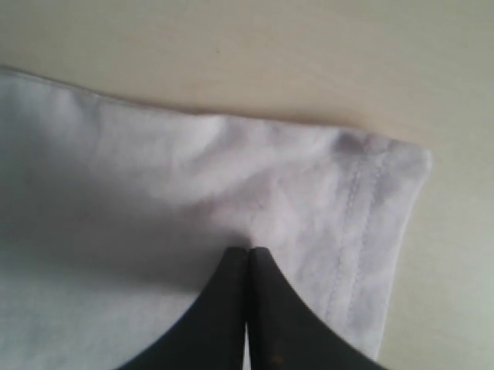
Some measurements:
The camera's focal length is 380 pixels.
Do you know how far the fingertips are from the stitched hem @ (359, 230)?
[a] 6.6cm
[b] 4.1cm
b
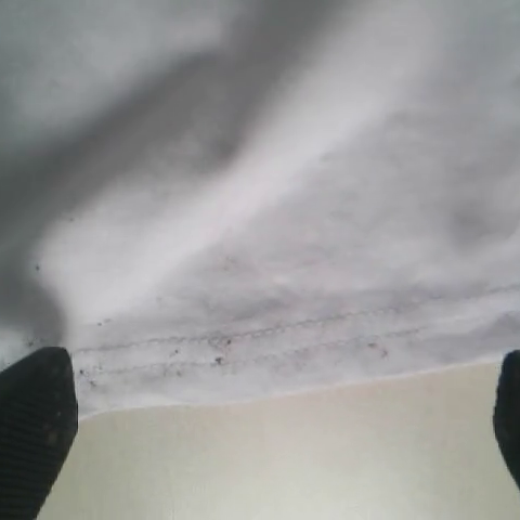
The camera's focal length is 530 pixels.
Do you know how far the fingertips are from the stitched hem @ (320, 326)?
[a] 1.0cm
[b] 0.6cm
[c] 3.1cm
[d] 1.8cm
c
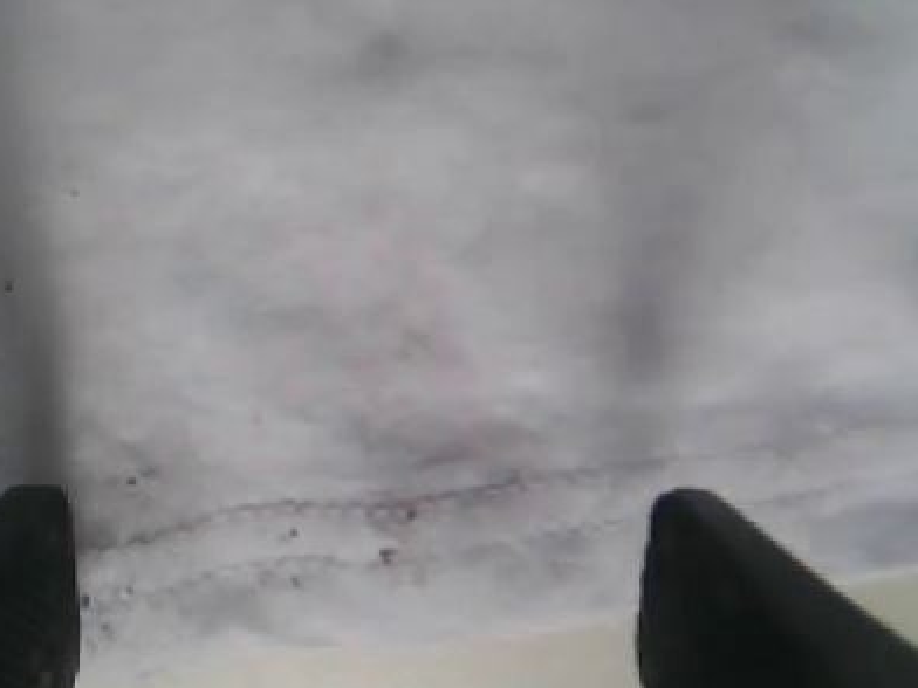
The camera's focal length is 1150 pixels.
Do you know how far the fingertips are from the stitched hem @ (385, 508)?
2.2cm
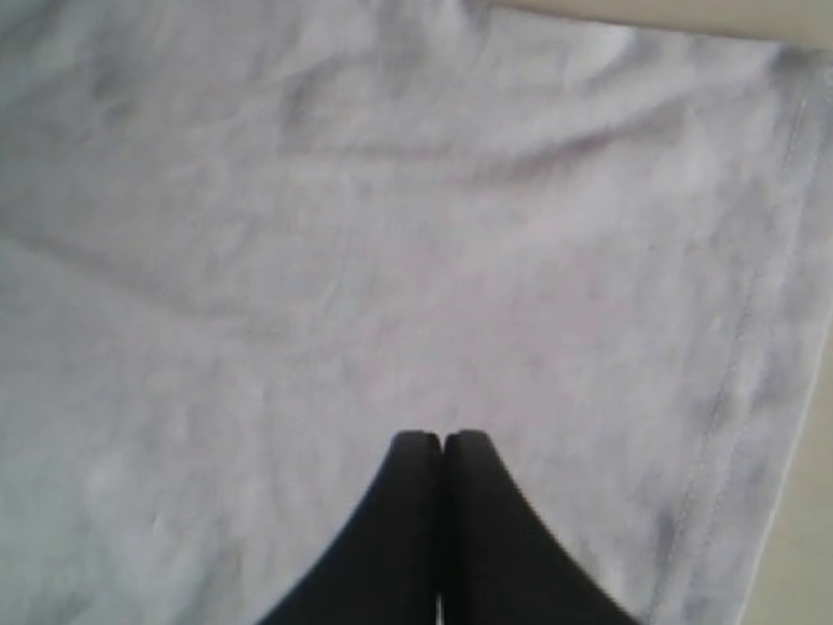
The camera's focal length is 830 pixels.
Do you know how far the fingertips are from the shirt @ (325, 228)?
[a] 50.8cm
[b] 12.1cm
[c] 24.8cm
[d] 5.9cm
b
